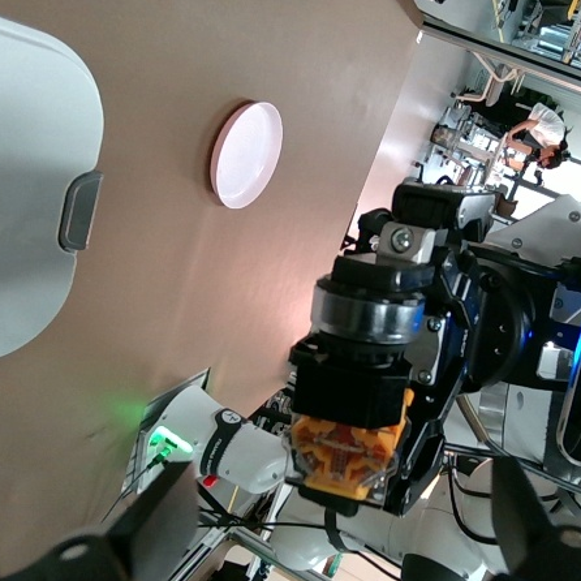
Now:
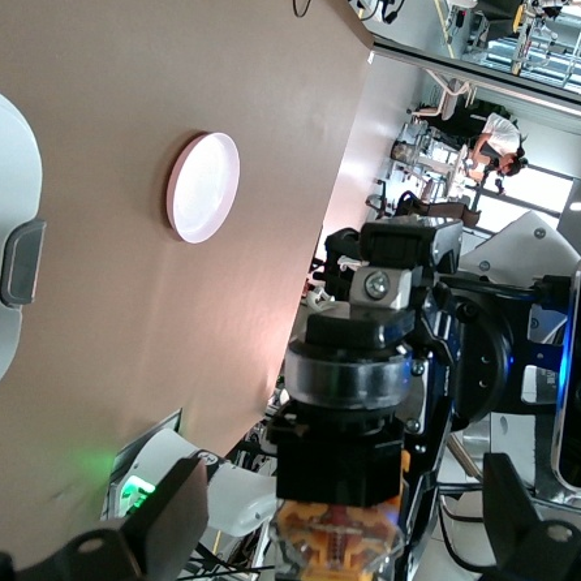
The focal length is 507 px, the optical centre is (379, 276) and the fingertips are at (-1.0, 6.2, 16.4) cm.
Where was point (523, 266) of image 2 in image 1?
[553, 247]
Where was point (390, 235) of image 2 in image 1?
[420, 197]
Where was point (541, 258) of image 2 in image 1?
[572, 241]
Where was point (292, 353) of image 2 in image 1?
[319, 288]
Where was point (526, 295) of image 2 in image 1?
[551, 272]
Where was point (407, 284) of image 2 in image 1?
[430, 242]
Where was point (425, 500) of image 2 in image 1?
[428, 446]
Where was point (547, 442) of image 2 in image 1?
[557, 417]
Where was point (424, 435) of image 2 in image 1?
[434, 387]
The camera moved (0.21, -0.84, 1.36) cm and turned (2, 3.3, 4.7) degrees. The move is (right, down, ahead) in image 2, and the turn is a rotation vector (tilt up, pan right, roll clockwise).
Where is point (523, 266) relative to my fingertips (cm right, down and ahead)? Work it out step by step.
In image 1: (553, 247)
Lens distortion: small
With the camera's turn undone = (553, 247) rotated by (-2, -3.3, -4.7) degrees = (519, 252)
Parallax in y = 252 - 266 = -14 px
Pixels from centre = 252 - 276 = -24 px
Depth = (focal length * move down - pixels from centre * move ahead) / parallax = (507 * (-0.84) - (-24) * 1.36) / (-14) = (-425.88 - (-32.64)) / (-14) = -393.24 / (-14) = 28.1 cm
Right of the camera = (x - centre x) * depth / focal length = (523 - 379) * 28.1 / 507 = 8.0 cm
Down from the camera = (y - centre y) * depth / focal length = (266 - 276) * 28.1 / 507 = -0.6 cm
Offset = (right, down, depth) - fingertips = (8.0, -0.6, 28.1) - (-1.0, 6.2, 16.4) = (9.0, -6.8, 11.7) cm
Between the fingers? no
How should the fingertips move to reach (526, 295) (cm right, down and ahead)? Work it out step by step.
In image 1: (551, 272)
Lens distortion: small
With the camera's turn undone = (551, 272) rotated by (-2, -3.3, -4.7) degrees = (519, 277)
Parallax in y = 277 - 295 = -18 px
Pixels from centre = 277 - 276 = 1 px
Depth = (focal length * move down - pixels from centre * move ahead) / parallax = (507 * (-0.84) - 1 * 1.36) / (-18) = (-425.88 - 1.36) / (-18) = -427.24 / (-18) = 23.7 cm
Right of the camera = (x - centre x) * depth / focal length = (526 - 379) * 23.7 / 507 = 6.9 cm
Down from the camera = (y - centre y) * depth / focal length = (295 - 276) * 23.7 / 507 = 0.9 cm
Offset = (right, down, depth) - fingertips = (6.9, 0.9, 23.7) - (-1.0, 6.2, 16.4) = (7.9, -5.3, 7.3) cm
Between the fingers? no
